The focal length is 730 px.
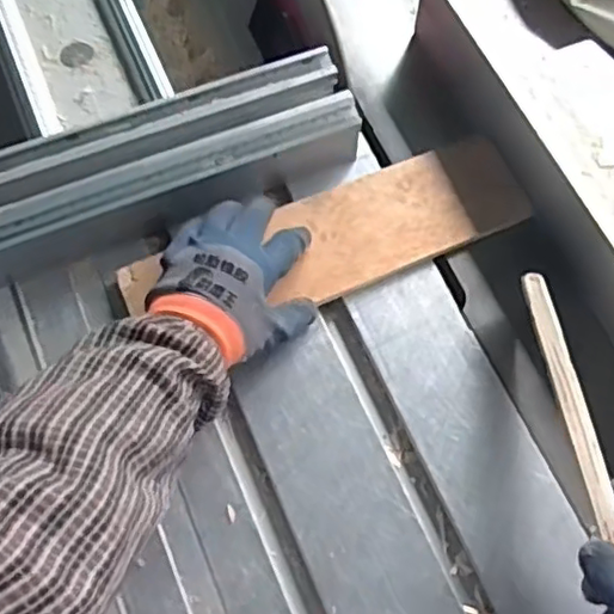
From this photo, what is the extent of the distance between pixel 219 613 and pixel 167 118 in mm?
374

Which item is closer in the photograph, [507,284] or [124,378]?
[124,378]

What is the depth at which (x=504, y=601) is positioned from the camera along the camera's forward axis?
1.666 feet

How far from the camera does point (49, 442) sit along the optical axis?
36.7 centimetres

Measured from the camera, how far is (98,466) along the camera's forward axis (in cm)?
37.1

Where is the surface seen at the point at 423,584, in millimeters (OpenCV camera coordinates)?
(81, 193, 511)

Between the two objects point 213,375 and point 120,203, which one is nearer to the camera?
point 213,375

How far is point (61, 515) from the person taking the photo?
13.40 inches

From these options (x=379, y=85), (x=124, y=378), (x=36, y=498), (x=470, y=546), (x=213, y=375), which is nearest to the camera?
(x=36, y=498)

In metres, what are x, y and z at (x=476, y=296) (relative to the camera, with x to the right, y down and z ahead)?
(0.140, -0.008, 0.599)

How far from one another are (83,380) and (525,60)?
0.46 m

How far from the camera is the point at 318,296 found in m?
0.58

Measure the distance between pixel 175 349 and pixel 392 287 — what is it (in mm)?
214

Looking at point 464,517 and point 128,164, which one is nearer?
point 464,517

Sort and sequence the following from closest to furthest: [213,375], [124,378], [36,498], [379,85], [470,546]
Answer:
[36,498] → [124,378] → [213,375] → [470,546] → [379,85]

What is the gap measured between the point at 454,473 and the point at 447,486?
1.1cm

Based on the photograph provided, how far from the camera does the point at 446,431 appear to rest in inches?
21.74

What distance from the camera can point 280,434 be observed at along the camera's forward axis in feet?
1.80

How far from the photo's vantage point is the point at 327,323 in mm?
598

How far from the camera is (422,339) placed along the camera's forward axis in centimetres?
58.1

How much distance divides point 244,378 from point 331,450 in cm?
8.6

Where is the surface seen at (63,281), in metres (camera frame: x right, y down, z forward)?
(-0.194, -0.021, 0.599)

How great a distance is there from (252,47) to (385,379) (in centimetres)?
42.1
